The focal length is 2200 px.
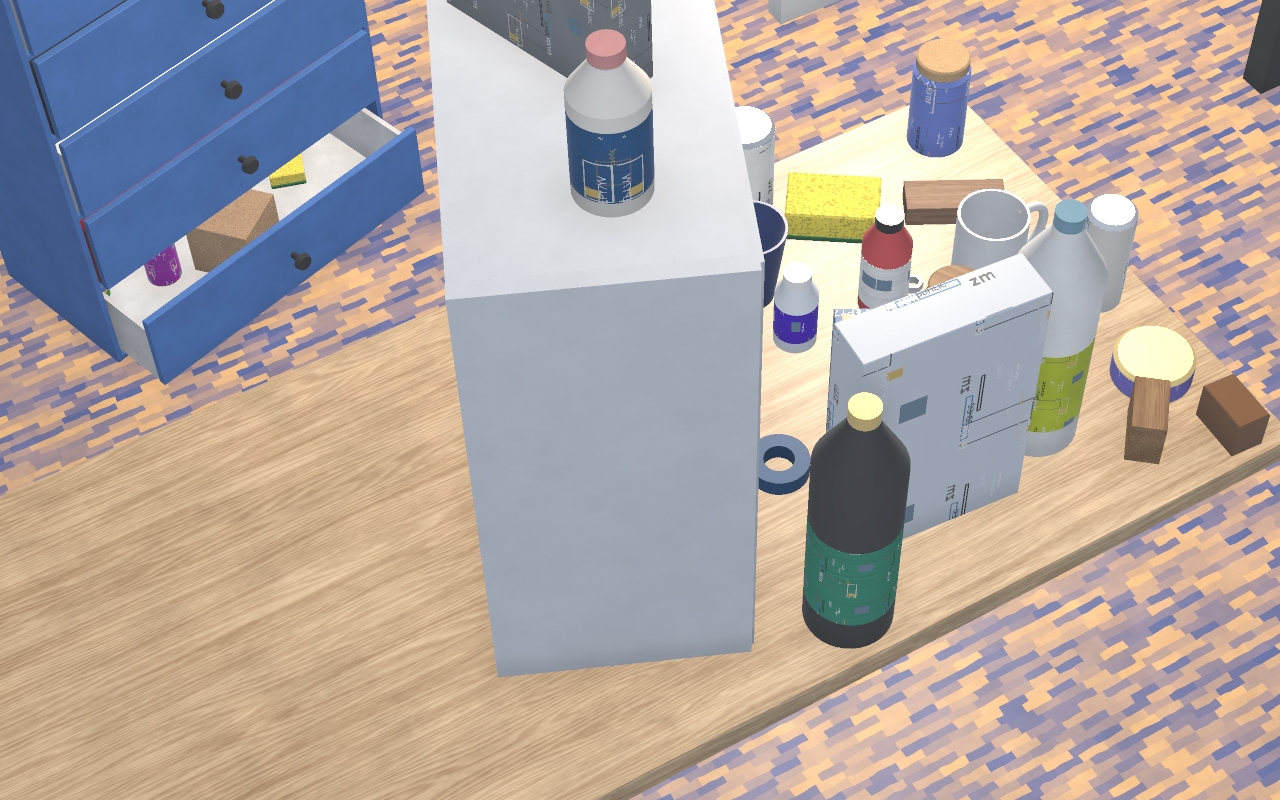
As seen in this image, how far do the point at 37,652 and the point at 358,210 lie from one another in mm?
1394

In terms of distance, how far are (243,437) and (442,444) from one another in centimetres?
20.7

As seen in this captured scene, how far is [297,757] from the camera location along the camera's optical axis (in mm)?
2024

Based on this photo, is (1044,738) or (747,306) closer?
(747,306)

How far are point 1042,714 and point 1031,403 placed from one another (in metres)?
0.897

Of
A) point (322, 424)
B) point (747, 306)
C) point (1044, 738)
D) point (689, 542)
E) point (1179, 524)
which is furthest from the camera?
point (1179, 524)

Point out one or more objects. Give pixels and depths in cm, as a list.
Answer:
- block (1232, 414): 219.2 cm
- bottle (609, 129): 164.0 cm

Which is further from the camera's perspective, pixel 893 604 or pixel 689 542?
pixel 893 604

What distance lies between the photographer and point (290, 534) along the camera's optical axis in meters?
2.185

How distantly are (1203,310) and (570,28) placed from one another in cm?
179.4

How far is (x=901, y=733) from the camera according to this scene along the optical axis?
2856 millimetres

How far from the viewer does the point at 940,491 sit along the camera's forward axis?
2128 mm

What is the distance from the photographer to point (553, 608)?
199.4cm

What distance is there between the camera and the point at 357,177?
3338 millimetres

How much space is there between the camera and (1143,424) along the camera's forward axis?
217.8cm

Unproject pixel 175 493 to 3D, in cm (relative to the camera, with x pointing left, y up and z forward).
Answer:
(47.0, -9.5, 222.2)

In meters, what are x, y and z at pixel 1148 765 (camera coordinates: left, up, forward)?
(-0.653, -0.469, 2.817)

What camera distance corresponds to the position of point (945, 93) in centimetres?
241.5
